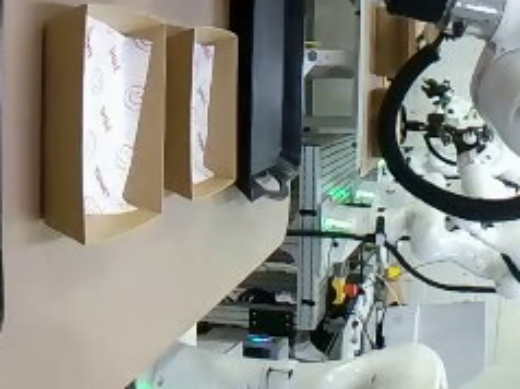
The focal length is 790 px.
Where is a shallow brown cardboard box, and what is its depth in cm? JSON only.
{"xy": [221, 149], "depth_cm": 78.3}
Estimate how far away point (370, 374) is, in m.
1.05
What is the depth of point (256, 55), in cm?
91.3
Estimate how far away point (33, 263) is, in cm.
44.9
